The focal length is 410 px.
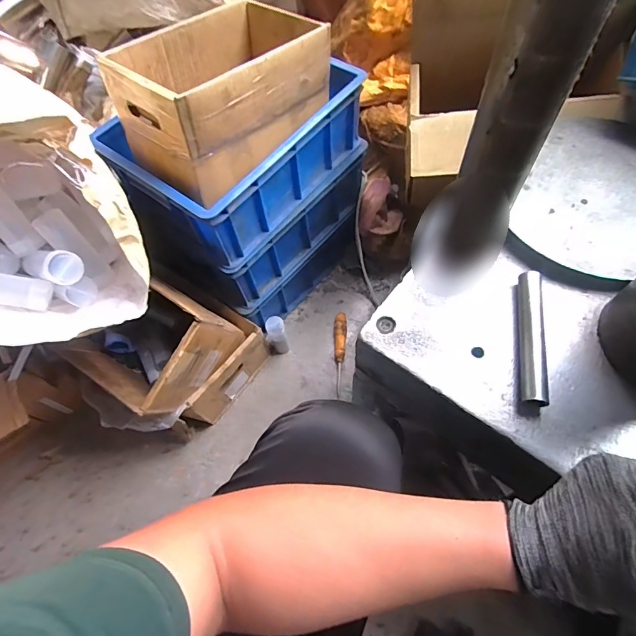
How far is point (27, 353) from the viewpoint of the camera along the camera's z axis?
0.694 meters

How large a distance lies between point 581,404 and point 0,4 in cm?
152.5

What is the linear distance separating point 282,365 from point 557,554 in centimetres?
70.3

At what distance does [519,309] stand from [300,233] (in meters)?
0.494

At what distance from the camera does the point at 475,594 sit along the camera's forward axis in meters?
0.692

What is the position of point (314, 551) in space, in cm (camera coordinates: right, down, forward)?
(-0.2, 17.0, 29.8)

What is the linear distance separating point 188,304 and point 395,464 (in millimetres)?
474

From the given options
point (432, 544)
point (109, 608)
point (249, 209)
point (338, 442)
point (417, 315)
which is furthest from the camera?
point (249, 209)

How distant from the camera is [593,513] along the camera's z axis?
0.255 meters

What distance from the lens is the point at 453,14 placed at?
23.19 inches

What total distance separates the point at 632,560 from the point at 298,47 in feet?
2.287

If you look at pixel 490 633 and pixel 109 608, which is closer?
pixel 109 608

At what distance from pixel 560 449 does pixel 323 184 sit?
0.602 metres

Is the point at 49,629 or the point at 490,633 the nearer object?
the point at 49,629

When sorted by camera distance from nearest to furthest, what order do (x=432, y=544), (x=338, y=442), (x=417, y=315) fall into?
(x=432, y=544) → (x=338, y=442) → (x=417, y=315)

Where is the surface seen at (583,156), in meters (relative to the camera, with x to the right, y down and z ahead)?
(0.348, -0.211, 0.539)

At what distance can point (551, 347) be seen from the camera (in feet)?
1.461

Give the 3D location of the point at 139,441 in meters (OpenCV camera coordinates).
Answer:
(-0.378, 0.260, 0.870)

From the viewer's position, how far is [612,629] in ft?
0.922

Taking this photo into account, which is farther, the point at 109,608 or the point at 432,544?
the point at 432,544

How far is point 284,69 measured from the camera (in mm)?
621

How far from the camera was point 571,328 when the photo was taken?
45.0 cm

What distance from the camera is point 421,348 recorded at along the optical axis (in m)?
0.449
